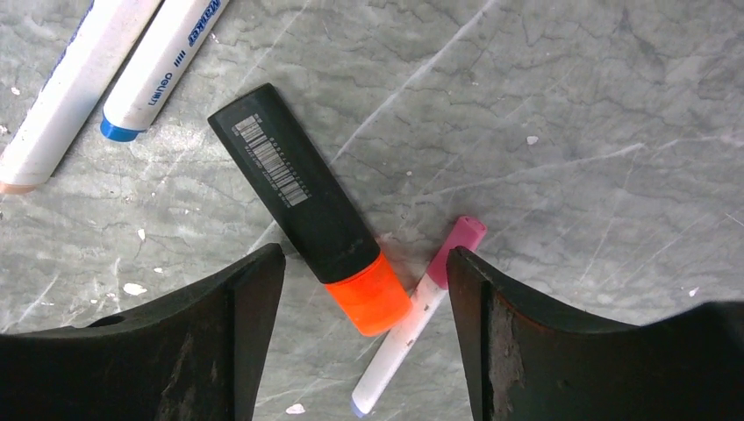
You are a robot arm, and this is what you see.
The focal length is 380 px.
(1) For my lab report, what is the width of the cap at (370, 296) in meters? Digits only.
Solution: 0.026
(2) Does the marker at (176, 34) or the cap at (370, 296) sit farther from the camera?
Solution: cap
